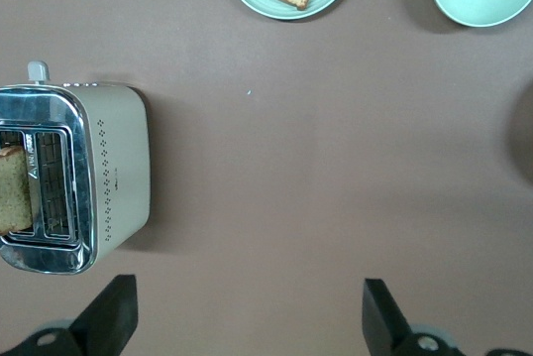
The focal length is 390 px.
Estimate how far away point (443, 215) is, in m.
0.595
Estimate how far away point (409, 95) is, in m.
0.570
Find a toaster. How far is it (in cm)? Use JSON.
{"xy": [80, 132], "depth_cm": 46.3}
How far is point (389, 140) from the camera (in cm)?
58.6
